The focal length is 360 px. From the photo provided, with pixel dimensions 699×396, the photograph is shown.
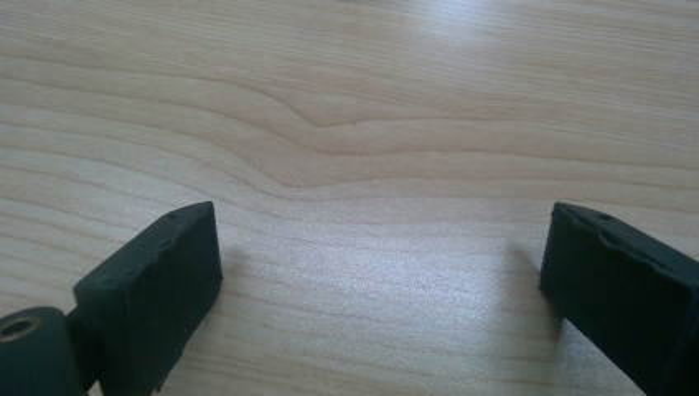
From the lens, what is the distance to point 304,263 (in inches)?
4.01

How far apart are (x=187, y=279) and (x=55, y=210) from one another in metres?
0.070

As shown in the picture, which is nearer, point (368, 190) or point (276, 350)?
point (276, 350)

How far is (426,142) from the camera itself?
0.120m

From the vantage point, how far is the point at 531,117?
0.125 m

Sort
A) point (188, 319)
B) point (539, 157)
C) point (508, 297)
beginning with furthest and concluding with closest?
point (539, 157)
point (508, 297)
point (188, 319)

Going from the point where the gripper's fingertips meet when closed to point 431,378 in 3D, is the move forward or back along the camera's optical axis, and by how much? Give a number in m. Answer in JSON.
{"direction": "back", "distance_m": 0.024}

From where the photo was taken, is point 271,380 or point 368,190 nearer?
point 271,380

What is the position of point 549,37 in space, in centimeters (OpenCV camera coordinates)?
(8.1, -6.5, 14.3)

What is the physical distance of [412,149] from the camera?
11.9 centimetres

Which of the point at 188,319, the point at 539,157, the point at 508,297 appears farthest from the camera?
the point at 539,157

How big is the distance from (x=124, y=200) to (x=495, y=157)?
0.390 feet

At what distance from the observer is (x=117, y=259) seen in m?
0.061

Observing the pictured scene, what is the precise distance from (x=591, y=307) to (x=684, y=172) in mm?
79

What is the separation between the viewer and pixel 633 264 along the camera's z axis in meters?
0.062

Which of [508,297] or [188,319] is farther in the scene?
[508,297]

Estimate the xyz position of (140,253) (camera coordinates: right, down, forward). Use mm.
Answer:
(-37, 10, 63)

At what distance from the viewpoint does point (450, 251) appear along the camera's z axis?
103 millimetres

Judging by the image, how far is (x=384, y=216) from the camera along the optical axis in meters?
0.108

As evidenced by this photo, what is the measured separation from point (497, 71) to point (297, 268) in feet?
0.338

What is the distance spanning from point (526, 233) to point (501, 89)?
5.6 centimetres

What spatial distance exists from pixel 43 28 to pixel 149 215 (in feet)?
0.350

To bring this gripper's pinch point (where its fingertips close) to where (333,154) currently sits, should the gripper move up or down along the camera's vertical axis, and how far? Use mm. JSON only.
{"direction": "up", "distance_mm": 21}

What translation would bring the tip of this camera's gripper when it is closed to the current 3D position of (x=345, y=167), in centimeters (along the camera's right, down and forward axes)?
(-1.0, -1.6, 0.4)

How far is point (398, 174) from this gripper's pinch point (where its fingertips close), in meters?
0.016

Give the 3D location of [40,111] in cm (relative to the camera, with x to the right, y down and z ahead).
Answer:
(-11.0, -3.1, 12.7)

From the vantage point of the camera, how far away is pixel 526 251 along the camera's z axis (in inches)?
4.07
